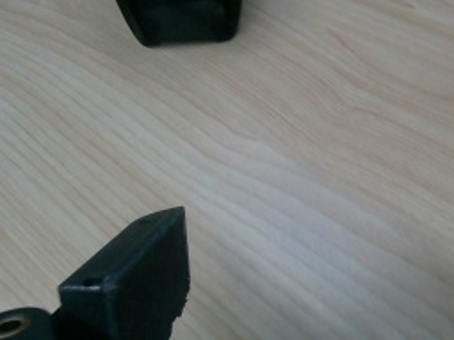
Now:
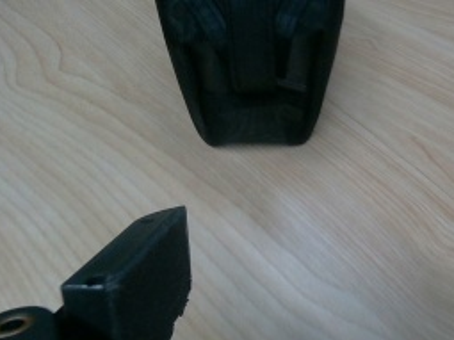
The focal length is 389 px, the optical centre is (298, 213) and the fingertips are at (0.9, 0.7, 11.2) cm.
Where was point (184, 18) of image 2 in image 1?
out of view
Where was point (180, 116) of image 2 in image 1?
[120, 27]
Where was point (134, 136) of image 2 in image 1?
[78, 44]
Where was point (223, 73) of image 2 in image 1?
out of view
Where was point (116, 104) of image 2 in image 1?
[61, 21]
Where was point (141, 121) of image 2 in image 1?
[85, 33]
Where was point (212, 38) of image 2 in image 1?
out of view
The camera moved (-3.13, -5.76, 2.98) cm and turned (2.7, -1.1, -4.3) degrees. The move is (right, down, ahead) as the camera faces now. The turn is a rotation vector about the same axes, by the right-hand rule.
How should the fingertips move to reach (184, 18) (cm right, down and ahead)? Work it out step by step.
Same point in image 1: out of view, so can't triangulate
Depth ≈ 15.3 cm
Right of the camera = (x - centre x) · depth / focal length = (184 - 298) · 15.3 / 389 = -4.5 cm
Down from the camera = (y - centre y) · depth / focal length = (18 - 213) · 15.3 / 389 = -7.7 cm
Offset = (right, down, depth) - fingertips = (-4.5, -7.7, 15.3) - (0.9, 0.7, 11.2) = (-5.4, -8.4, 4.1) cm
If I closed now, would that point be between the fingertips? no
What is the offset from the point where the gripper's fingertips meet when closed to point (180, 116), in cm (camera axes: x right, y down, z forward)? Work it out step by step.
Same point in image 1: (120, 27)
Lens distortion: small
With the camera's turn undone = (120, 27) rotated by (-2.7, 1.1, 4.3) degrees = (146, 38)
Shift in y = 38 - 116 = -78 px
Pixels from centre = 38 - 213 = -175 px
Depth = (focal length · move down - pixels from centre · move ahead) / shift = (389 · (-5.76) - (-175) · 2.98) / (-78) = (-2240.64 - (-521.5)) / (-78) = -1719.14 / (-78) = 22.0 cm
Right of the camera = (x - centre x) · depth / focal length = (180 - 298) · 22.0 / 389 = -6.7 cm
Down from the camera = (y - centre y) · depth / focal length = (116 - 213) · 22.0 / 389 = -5.5 cm
Offset = (right, down, depth) - fingertips = (-6.7, -5.5, 22.0) - (0.9, 0.7, 11.2) = (-7.6, -6.2, 10.8) cm
If I closed now, would that point be between the fingertips? no
